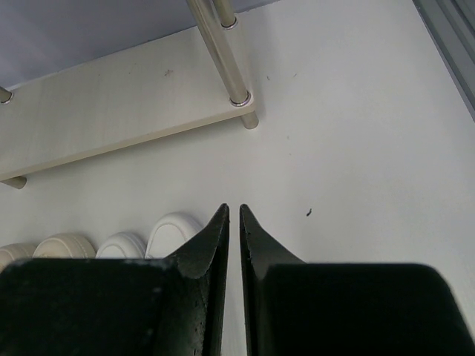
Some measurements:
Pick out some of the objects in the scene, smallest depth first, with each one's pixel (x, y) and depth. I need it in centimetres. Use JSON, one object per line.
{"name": "white round lid", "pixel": [173, 230], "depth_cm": 37.8}
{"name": "white round lid", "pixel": [120, 245], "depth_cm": 39.1}
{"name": "white round lid", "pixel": [65, 245], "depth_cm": 41.0}
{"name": "white round lid", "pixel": [10, 253], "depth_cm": 43.2}

